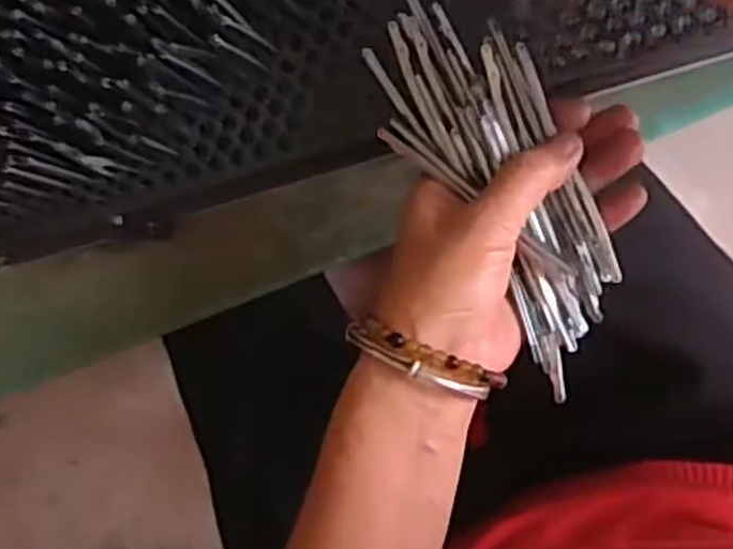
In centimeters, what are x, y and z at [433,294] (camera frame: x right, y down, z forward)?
(2.6, 0.8, 33.2)

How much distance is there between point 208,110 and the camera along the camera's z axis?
1.314 feet

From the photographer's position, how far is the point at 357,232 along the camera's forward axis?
474mm

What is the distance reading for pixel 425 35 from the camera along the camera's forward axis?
37.0cm

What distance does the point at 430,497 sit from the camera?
350 millimetres

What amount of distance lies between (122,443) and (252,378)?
2.244ft

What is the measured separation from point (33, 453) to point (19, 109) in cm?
92.4

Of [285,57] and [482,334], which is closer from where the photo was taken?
[482,334]

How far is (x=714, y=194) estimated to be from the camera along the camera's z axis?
3.316ft

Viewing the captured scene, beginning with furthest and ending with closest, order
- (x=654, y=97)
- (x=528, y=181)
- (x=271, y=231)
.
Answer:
1. (x=271, y=231)
2. (x=654, y=97)
3. (x=528, y=181)

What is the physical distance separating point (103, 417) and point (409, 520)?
2.998 feet

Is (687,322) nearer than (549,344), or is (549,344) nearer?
(549,344)

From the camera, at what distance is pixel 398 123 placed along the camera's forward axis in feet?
1.22

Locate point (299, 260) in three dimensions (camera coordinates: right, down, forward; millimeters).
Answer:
(-38, -8, 483)

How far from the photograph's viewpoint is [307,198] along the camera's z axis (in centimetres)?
48.0

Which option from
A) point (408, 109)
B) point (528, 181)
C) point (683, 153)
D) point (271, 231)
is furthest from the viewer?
point (683, 153)

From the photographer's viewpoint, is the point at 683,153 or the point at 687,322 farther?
the point at 683,153

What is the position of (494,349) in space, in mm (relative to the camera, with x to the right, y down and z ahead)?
(52, 30, 344)

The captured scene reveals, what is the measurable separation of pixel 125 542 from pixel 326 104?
0.96m

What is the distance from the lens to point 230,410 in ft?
1.87

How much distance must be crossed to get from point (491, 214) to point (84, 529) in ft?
3.33

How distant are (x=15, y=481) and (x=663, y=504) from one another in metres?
1.01

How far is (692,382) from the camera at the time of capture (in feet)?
1.49
